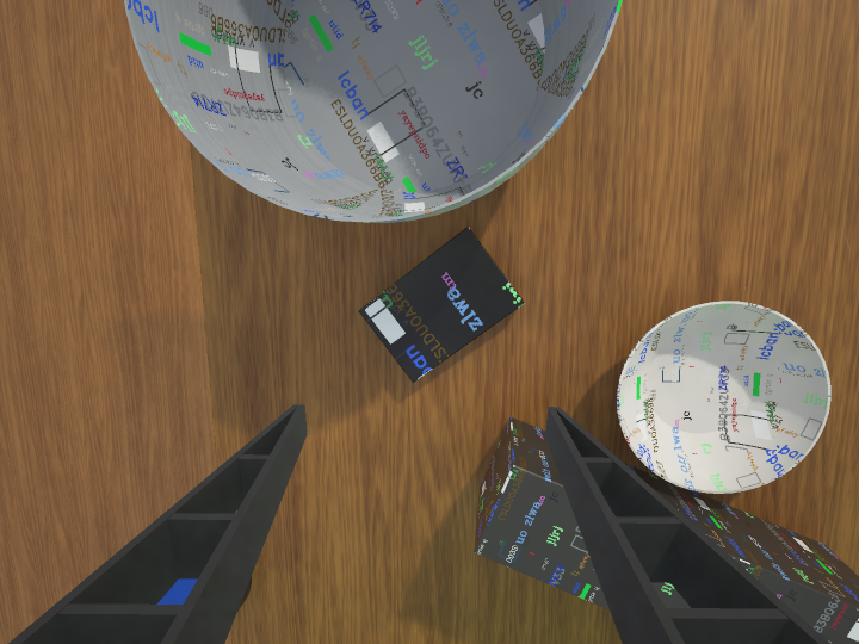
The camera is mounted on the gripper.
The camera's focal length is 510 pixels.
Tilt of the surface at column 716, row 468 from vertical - 37 deg
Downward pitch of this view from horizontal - 78 deg
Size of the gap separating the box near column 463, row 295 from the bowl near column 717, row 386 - 76 millimeters
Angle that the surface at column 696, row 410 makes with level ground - 0 deg
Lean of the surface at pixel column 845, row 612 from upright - 90 deg
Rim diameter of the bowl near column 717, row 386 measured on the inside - 125 millimeters
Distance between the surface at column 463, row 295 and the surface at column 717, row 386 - 190 millimeters
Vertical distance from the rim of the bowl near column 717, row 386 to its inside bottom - 36 millimeters
